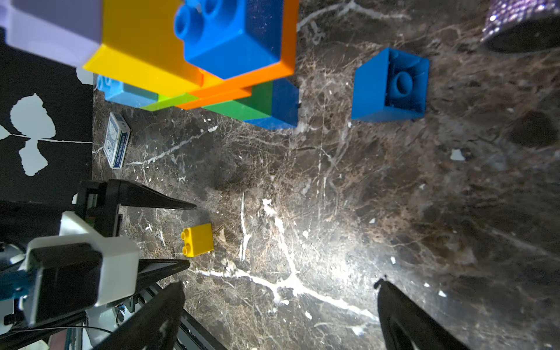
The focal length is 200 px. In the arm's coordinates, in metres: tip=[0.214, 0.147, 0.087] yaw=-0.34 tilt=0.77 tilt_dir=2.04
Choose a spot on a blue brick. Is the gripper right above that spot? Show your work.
Blue brick: pixel (391, 79)
Where the gripper would land: (334, 250)
Offset right in the image ≈ 0.044 m
Offset up in the image ≈ 0.108 m
Image right, in the arm's axes = (cos(yaw), sin(yaw)) = (cos(-0.34), sin(-0.34)) = (0.943, -0.333)
Image up, in the arm's axes = (-sin(yaw), cos(yaw)) = (0.333, 0.943)
Move = offset right · image right + offset up · image up = 0.044 · (0.943, -0.333) + 0.108 · (0.333, 0.943) = (0.077, 0.087) m
New position = tip + move = (0.214, 0.147) + (0.077, 0.087) = (0.291, 0.234) m
Length of the move = √(0.077² + 0.087²) = 0.116 m
Lined up (within 0.02 m)? 0.116 ≥ 0.02, so no
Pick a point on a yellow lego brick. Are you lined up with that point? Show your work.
Yellow lego brick: pixel (197, 237)
Where the gripper would land: (334, 250)
Offset right in the image ≈ -0.159 m
Offset up in the image ≈ -0.010 m, after correcting for the viewing angle (in raw pixels, the point is above the landing spot)
Image right, in the arm's axes = (cos(yaw), sin(yaw)) = (cos(-0.34), sin(-0.34)) = (0.943, -0.333)
Image up, in the arm's axes = (-sin(yaw), cos(yaw)) = (0.333, 0.943)
Move = offset right · image right + offset up · image up = -0.159 · (0.943, -0.333) + (-0.010) · (0.333, 0.943) = (-0.153, 0.044) m
New position = tip + move = (0.214, 0.147) + (-0.153, 0.044) = (0.061, 0.191) m
Length of the move = √((-0.153)² + 0.044²) = 0.159 m
Lined up (within 0.02 m)? 0.159 ≥ 0.02, so no
